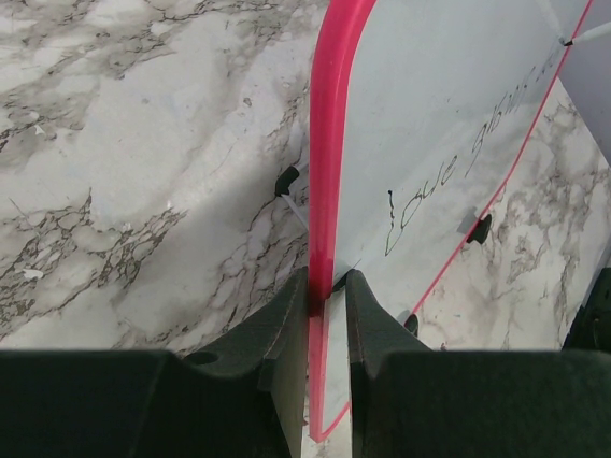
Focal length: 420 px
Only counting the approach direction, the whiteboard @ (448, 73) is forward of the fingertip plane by 4.3 cm.
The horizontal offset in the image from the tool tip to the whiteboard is 3.9 cm right.
